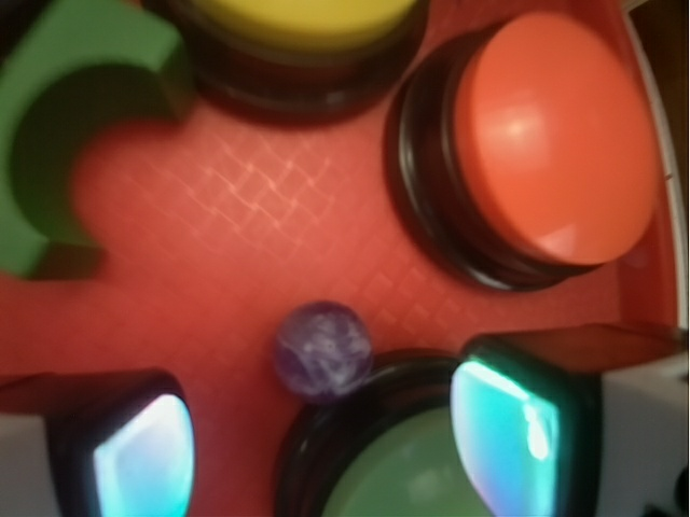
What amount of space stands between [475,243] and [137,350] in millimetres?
99

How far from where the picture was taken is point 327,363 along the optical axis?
0.273 ft

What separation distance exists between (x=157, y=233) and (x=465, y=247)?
0.09 meters

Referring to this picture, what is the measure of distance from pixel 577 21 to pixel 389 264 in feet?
0.43

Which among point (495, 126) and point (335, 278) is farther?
point (335, 278)

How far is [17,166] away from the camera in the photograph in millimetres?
69

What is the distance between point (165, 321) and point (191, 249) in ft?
0.07

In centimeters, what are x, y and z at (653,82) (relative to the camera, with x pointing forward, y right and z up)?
(15.8, 16.5, 9.2)

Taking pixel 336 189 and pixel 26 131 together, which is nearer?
pixel 26 131

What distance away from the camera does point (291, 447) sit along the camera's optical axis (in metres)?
0.10

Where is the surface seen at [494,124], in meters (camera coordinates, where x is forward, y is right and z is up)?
(0.084, 0.040, 0.034)

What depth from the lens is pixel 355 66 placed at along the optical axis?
0.319 feet

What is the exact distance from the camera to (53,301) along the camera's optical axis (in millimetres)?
93

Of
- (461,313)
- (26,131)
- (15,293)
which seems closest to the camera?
(26,131)

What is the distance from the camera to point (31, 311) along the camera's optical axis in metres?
0.09

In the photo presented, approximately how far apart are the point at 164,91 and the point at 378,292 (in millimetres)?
81

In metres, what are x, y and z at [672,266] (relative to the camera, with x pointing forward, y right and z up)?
(0.125, 0.133, -0.001)

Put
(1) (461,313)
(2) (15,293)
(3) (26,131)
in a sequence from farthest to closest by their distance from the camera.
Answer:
(1) (461,313), (2) (15,293), (3) (26,131)

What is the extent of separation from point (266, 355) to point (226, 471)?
36mm

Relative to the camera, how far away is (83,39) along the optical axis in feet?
0.23

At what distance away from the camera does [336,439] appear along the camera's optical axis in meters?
0.09

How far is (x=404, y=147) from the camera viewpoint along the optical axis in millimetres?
102

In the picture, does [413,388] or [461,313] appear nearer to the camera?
[413,388]
